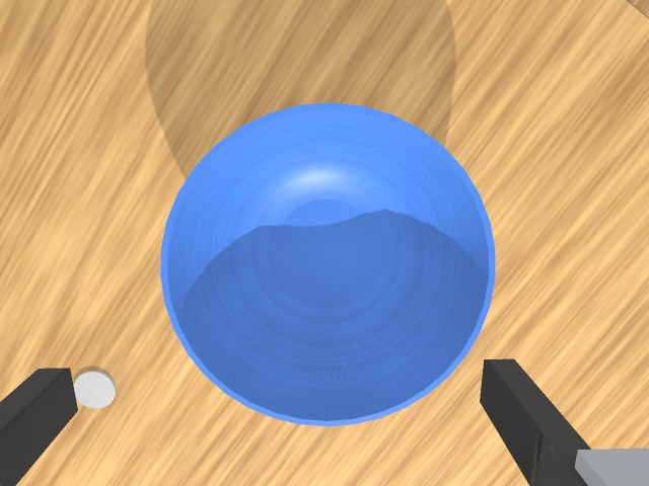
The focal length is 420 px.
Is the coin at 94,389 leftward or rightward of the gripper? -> Left
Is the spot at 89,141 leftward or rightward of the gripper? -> Left
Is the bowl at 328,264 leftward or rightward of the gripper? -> Right
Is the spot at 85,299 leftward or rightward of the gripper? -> Left
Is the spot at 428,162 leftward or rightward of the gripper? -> Right
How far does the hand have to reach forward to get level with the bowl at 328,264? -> 13.5 cm
